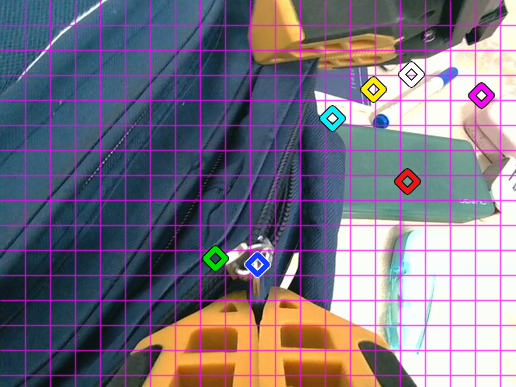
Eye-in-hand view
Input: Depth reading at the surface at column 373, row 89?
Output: about 29.6 centimetres
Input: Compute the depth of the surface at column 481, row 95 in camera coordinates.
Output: about 34.1 centimetres
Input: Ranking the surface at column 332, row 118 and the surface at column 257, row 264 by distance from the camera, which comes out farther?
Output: the surface at column 332, row 118
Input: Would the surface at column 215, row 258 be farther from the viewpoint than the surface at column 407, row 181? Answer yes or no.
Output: no
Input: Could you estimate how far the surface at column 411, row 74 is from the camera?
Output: about 32.2 centimetres
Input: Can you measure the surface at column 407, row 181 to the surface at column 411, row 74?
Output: about 14.9 centimetres
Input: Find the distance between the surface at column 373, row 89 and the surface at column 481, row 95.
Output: about 14.4 centimetres
